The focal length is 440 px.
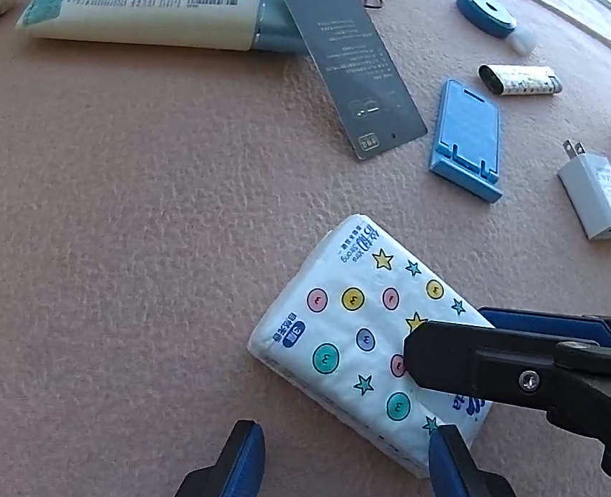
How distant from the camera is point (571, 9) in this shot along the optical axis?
0.429m

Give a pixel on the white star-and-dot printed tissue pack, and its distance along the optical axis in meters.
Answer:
(369,353), 0.121 meters

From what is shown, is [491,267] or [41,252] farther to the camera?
[491,267]

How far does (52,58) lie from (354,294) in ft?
0.571

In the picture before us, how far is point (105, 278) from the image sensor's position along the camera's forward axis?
0.134 meters

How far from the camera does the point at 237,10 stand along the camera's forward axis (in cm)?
17.3

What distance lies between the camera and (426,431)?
0.117 metres

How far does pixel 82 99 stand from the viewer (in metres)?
0.163

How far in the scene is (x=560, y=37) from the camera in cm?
34.7

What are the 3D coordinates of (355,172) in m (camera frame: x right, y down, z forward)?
(0.020, -0.032, 0.182)

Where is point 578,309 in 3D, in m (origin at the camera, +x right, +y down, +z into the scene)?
(0.136, 0.027, 0.189)

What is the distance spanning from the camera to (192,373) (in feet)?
0.423

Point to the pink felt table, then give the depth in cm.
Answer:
[55,255], 13.3 cm

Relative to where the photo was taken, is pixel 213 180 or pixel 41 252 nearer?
pixel 41 252

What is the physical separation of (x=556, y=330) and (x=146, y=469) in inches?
5.57

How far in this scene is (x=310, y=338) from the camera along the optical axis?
118mm

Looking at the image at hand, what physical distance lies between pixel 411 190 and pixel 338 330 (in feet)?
0.295

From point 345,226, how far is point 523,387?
0.227ft

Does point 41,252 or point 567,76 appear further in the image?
point 567,76
